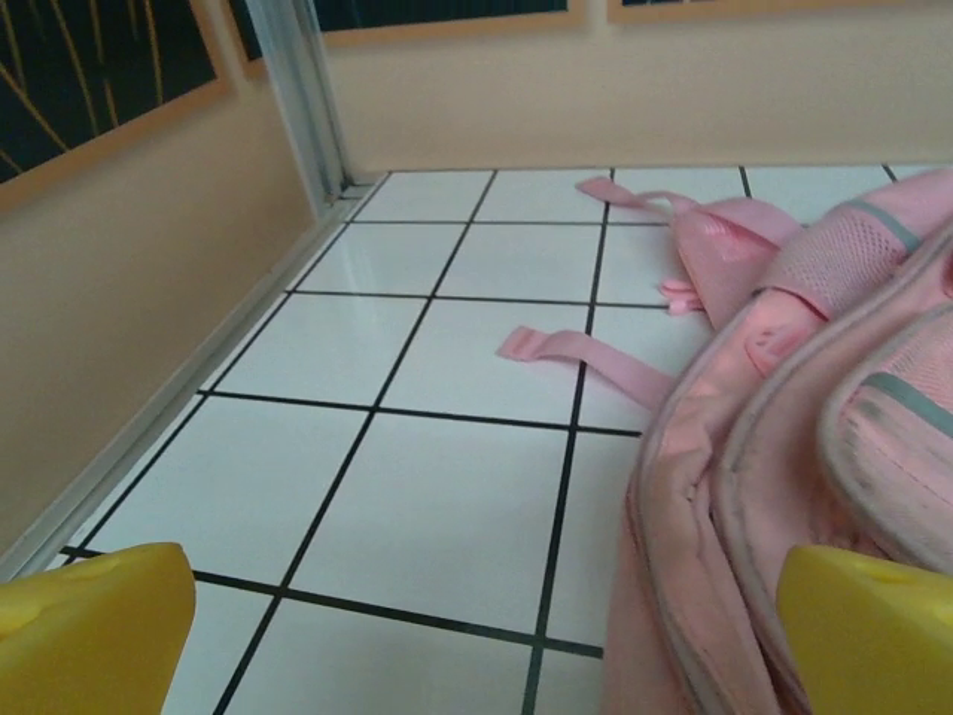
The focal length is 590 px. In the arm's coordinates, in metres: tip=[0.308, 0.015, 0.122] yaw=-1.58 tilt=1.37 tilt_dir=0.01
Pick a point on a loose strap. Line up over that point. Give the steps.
Loose strap: pixel (578, 347)
Spot straight below the gripper: below the image
Error right in the image ≈ 0.040 m
Error up in the image ≈ 0.190 m
Image right, in the arm's axes = (cos(yaw), sin(yaw)) = (cos(-1.58), sin(-1.58)) = (-0.009, -1.000)
Image up, in the arm's axes = (-sin(yaw), cos(yaw)) = (1.000, -0.009)
Move = error right × image right + error up × image up = 0.040 × (-0.009, -1.000) + 0.190 × (1.000, -0.009) = (0.190, -0.042) m
New position = tip + move = (0.308, 0.015) + (0.190, -0.042) = (0.498, -0.027) m
Length of the move = √(0.190² + (-0.042)²) = 0.195 m
Lined up before moving (within 0.02 m)? 0.195 ≥ 0.02, so no
